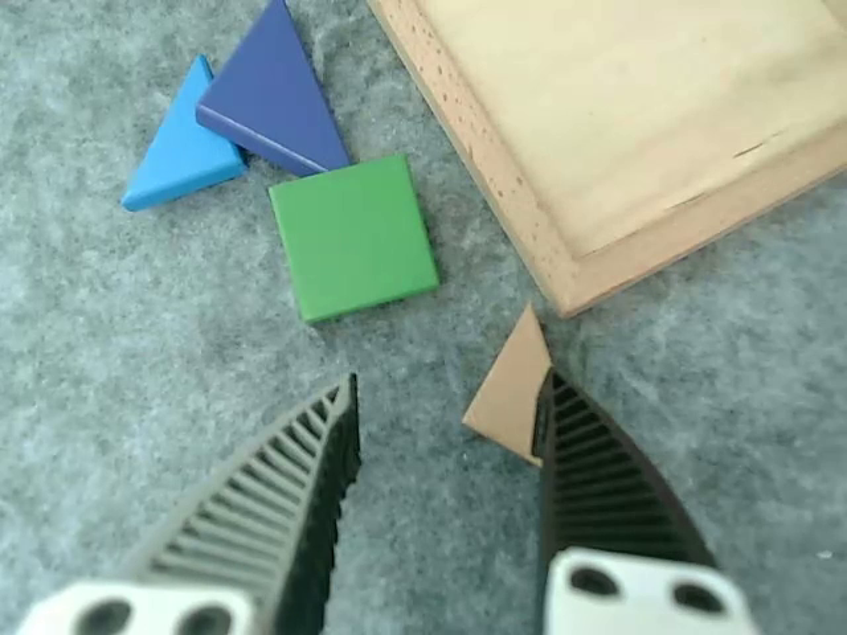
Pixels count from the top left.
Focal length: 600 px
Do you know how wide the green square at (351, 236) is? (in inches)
The width of the green square at (351, 236) is 1.2 in.
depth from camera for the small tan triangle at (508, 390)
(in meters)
The range from the camera to the small tan triangle at (508, 390) is 0.132 m.
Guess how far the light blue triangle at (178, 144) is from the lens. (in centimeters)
In this image, the depth of the light blue triangle at (178, 144) is roughly 14.8 cm.
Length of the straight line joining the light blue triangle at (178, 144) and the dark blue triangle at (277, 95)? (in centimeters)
A string stretched from the light blue triangle at (178, 144) to the dark blue triangle at (277, 95) would measure 2.7 cm.
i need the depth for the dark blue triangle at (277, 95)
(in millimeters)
In this image, the depth of the dark blue triangle at (277, 95) is roughly 145 mm.
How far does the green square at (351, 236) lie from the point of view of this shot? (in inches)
The camera is separated from the green square at (351, 236) by 5.2 in.
